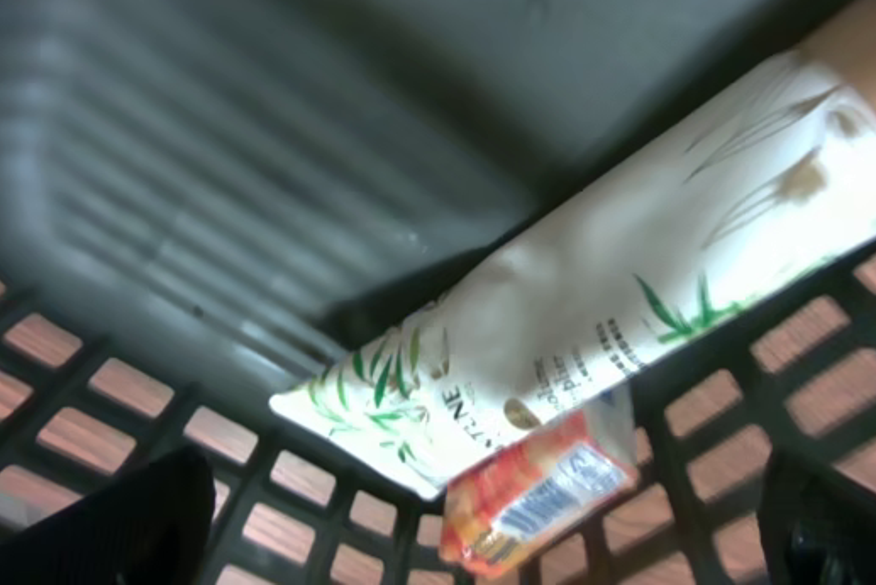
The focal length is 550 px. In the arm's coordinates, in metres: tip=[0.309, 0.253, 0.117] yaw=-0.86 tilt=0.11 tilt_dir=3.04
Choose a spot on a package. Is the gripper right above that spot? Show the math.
Package: pixel (529, 492)
Going straight down, the gripper lands at: (497, 255)
Error right in the picture ≈ 0.013 m
Error up in the picture ≈ -0.063 m
Picture right, in the arm's axes = (cos(yaw), sin(yaw)) = (cos(-0.86), sin(-0.86)) = (0.652, -0.758)
Picture up, in the arm's axes = (-sin(yaw), cos(yaw)) = (0.758, 0.652)
Move = error right · picture right + error up · picture up = 0.013 · (0.652, -0.758) + (-0.063) · (0.758, 0.652) = (-0.039, -0.051) m
Target = tip + move = (0.309, 0.253) + (-0.039, -0.051) = (0.270, 0.202) m
Distance to move = √((-0.039)² + (-0.051)²) = 0.064 m
Lined up (within 0.02 m)? 0.064 ≥ 0.02, so no
